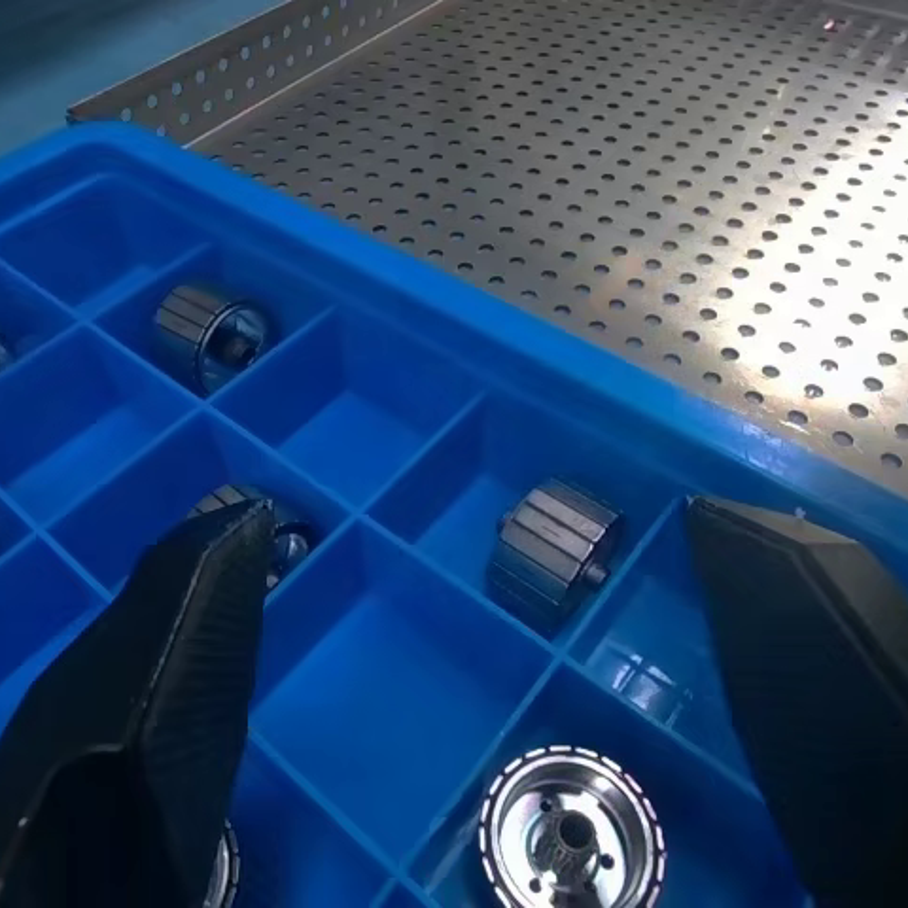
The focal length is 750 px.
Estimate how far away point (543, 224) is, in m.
0.32
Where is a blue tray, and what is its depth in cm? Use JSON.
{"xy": [413, 401], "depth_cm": 22.4}
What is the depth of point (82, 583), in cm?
17.8
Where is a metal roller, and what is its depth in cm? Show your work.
Pixel: (570, 827)
Edge pixels: (479, 826), (659, 826)
Size in the image = 659 - 479 = 180 px
Actual size ≈ 3.5 cm
Distance from the camera = focal length * actual size / size in the image = 750 * 3.5 / 180 = 14.6 cm
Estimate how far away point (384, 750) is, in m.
0.17
